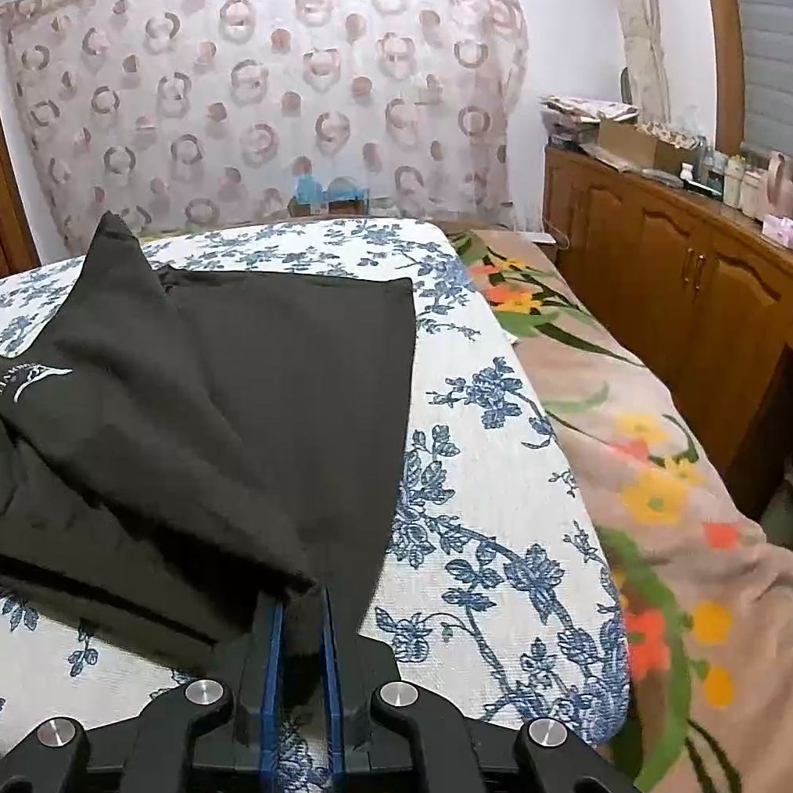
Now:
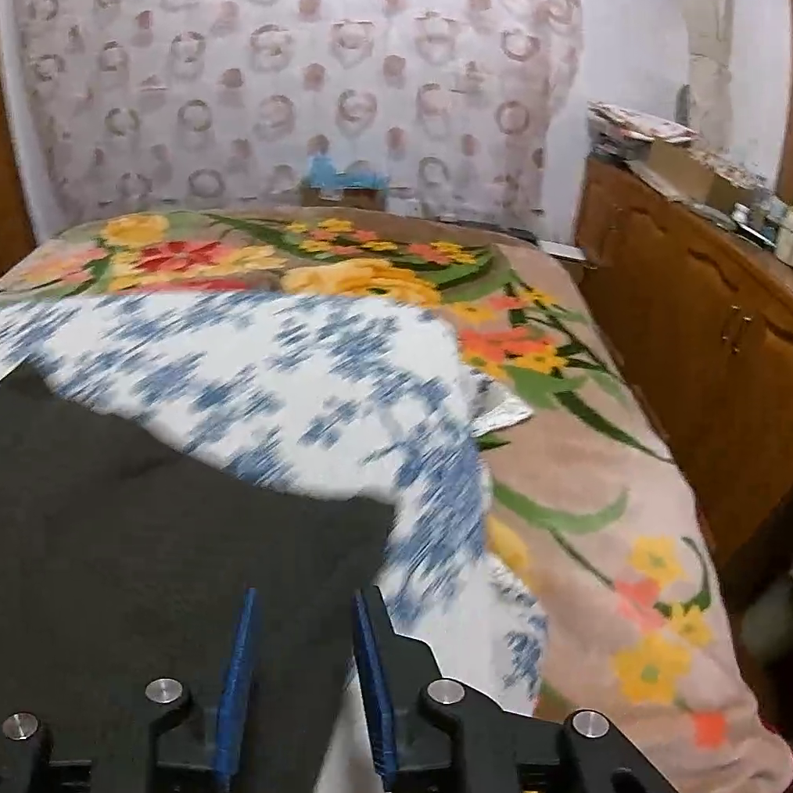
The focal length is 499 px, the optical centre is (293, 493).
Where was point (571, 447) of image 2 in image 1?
[553, 358]
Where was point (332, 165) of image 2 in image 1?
[317, 182]
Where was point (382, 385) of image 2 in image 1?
[399, 246]
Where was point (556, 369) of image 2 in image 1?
[534, 309]
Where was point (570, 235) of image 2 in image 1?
[540, 221]
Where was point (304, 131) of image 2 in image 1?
[287, 155]
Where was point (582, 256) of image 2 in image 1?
[553, 239]
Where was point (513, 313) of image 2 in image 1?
[492, 276]
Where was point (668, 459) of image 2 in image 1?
[640, 364]
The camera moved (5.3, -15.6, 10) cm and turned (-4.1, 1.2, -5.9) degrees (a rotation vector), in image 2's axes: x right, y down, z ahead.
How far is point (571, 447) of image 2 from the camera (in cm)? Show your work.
Match in image 1: (553, 358)
Lens distortion: too large to triangulate
Depth ≈ 56.8 cm
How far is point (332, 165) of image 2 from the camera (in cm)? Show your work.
Match in image 1: (317, 182)
Lens distortion: too large to triangulate
Depth ≈ 166.0 cm
